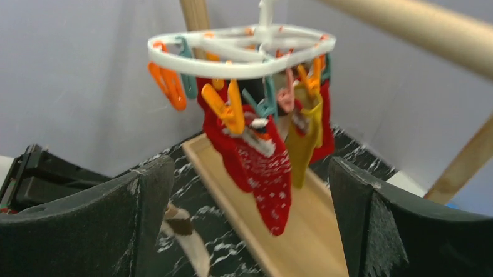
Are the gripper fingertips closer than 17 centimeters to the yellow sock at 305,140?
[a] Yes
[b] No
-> [b] No
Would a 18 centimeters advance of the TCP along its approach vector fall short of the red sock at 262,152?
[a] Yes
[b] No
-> [b] No
